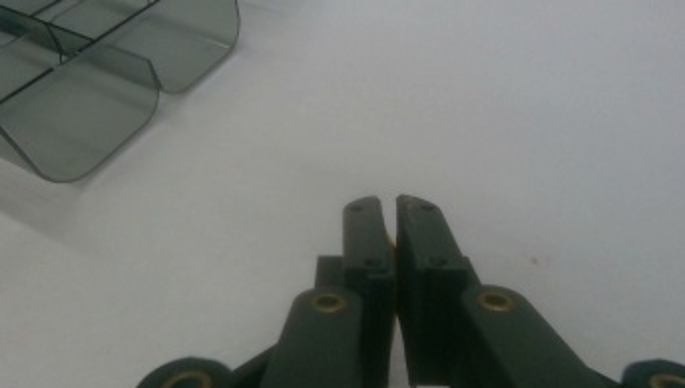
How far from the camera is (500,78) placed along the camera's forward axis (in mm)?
217

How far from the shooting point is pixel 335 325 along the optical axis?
6.5cm

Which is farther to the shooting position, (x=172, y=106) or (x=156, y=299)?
(x=172, y=106)

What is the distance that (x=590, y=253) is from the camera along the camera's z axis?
155 mm

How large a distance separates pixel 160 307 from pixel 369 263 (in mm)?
94

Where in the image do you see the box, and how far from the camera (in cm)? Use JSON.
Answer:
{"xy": [78, 74], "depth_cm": 15.4}

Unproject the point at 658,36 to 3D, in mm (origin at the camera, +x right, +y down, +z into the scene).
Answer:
(180, -90, 244)

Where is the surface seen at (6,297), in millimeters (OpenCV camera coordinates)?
(-112, 35, 144)

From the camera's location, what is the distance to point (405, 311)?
0.085 m

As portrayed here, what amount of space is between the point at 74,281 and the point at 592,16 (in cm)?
29.6

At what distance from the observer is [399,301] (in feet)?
0.298

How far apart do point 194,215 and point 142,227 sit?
19mm

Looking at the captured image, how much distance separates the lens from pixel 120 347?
13.4 cm

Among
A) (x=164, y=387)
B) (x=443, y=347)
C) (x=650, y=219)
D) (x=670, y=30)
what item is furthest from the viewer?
(x=670, y=30)

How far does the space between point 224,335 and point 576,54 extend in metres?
0.224

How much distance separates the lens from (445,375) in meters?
0.079

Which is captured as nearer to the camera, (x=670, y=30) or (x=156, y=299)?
(x=156, y=299)

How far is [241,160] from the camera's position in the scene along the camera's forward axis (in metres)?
0.182
